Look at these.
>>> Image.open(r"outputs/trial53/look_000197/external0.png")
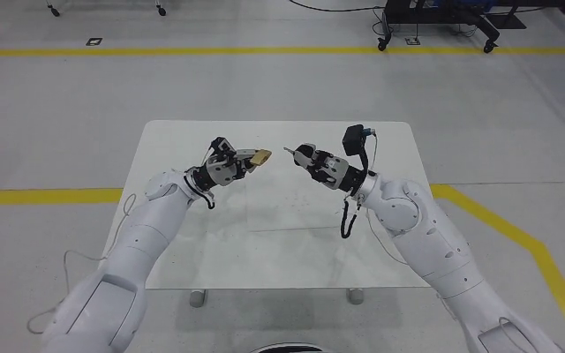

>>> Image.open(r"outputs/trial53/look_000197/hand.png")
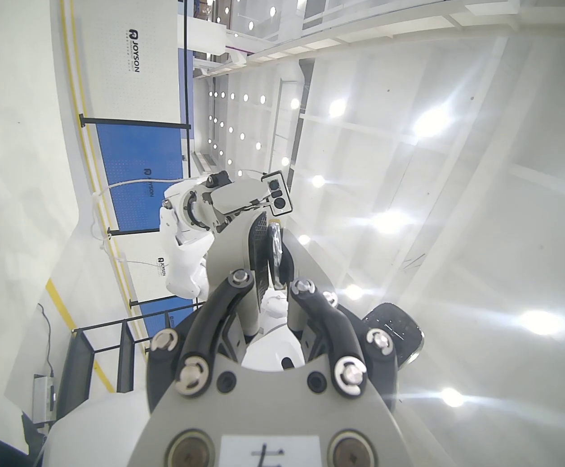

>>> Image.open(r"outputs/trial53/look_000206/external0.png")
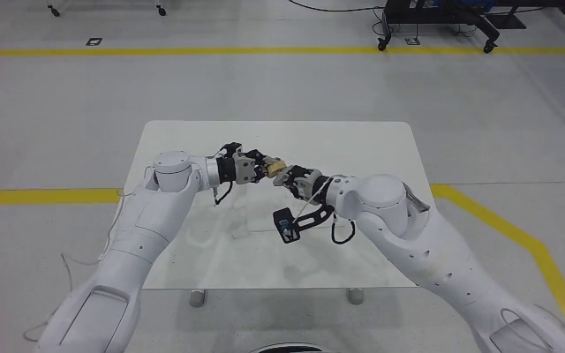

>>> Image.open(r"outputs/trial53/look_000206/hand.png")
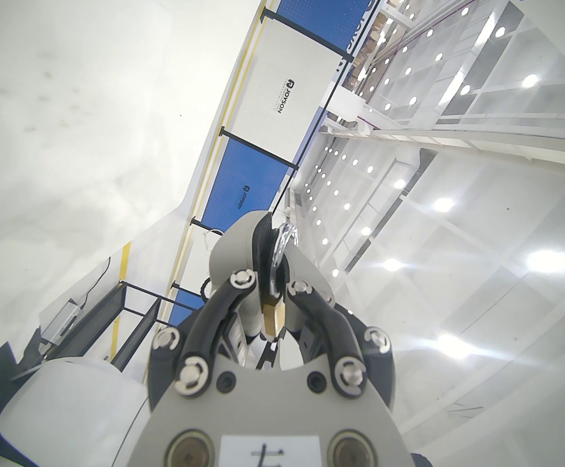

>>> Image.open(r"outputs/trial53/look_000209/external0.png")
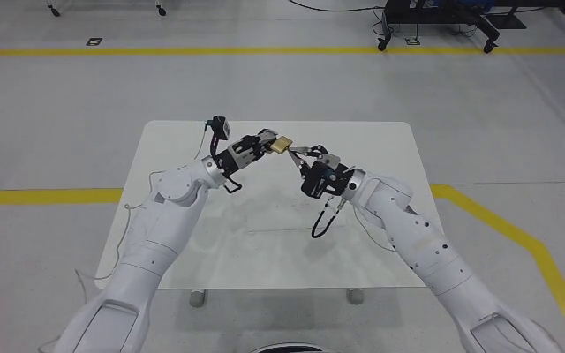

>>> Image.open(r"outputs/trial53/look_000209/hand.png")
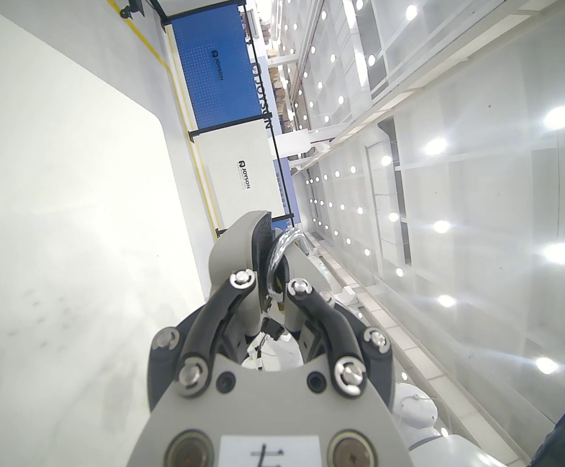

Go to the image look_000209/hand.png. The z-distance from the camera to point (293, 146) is 10.99 m.
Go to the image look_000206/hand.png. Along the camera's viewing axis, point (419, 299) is 6.92 m out.
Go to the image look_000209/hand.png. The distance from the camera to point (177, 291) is 0.51 m.
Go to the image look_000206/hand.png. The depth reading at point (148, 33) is 0.20 m.
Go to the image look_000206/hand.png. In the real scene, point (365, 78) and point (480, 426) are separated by 14.93 m, point to point.
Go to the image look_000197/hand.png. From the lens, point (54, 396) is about 1.19 m away.
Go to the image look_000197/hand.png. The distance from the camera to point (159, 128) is 2.60 m.
